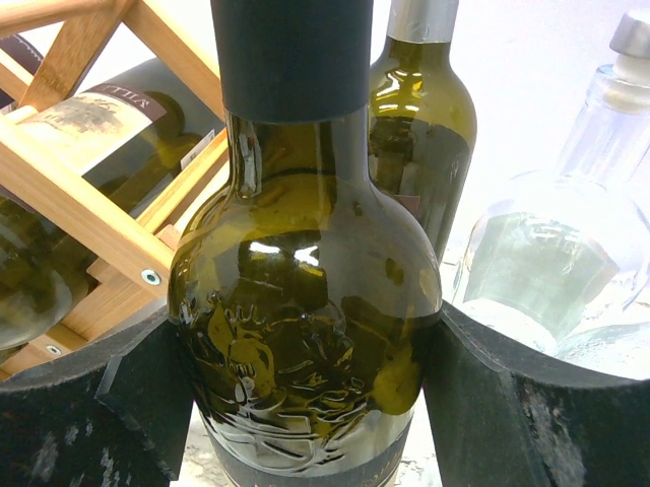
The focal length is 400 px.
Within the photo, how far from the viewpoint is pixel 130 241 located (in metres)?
0.14

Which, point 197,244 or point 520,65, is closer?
point 197,244

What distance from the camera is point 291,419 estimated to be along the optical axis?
0.320 feet

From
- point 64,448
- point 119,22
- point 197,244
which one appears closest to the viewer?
point 64,448

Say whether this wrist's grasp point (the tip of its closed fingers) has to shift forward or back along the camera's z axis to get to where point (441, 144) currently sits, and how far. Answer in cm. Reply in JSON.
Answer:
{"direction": "forward", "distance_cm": 3.6}

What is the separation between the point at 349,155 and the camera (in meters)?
0.09

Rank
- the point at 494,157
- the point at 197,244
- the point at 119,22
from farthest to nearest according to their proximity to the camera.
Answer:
1. the point at 494,157
2. the point at 119,22
3. the point at 197,244

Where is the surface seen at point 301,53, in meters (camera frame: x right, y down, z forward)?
(-0.005, -0.034, 0.069)

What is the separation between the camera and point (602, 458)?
0.162ft

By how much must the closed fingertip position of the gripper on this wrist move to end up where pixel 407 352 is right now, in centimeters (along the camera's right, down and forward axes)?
(2.5, 0.7, -5.1)

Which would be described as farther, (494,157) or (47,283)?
(494,157)

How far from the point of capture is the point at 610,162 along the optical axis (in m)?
0.17

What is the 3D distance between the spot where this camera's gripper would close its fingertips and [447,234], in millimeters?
112

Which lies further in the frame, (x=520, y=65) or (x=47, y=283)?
(x=520, y=65)

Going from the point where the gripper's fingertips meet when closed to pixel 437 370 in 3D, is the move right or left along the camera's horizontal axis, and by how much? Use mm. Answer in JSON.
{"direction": "right", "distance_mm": 37}

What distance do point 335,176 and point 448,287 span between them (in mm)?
314

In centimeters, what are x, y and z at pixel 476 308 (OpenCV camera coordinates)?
(10.2, 4.3, 27.3)

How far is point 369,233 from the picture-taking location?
3.47 inches

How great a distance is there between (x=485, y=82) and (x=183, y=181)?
24.9 cm

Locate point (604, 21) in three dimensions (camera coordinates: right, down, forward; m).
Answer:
(0.191, -0.156, 0.272)

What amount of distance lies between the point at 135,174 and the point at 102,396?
150mm

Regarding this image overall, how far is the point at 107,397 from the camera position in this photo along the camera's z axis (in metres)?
0.08

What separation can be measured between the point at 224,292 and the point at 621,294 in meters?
0.21

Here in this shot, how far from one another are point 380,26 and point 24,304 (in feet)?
0.99

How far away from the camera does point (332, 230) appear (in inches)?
3.34

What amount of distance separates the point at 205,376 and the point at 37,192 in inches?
3.63

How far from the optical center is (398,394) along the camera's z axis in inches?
4.13
